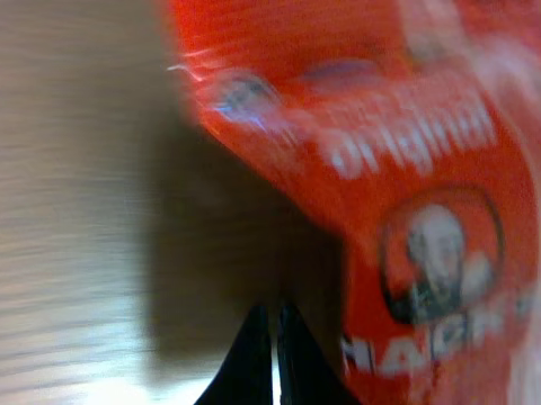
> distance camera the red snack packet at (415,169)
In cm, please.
9 centimetres from the camera.
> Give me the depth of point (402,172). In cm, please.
About 9 centimetres from the camera.
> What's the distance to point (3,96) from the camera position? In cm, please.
Its depth is about 9 centimetres.
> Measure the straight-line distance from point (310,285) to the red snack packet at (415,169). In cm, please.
My estimate is 4 centimetres.
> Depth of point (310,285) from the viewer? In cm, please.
Roughly 10 centimetres from the viewpoint.
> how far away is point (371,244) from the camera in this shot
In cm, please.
That's 9 centimetres.
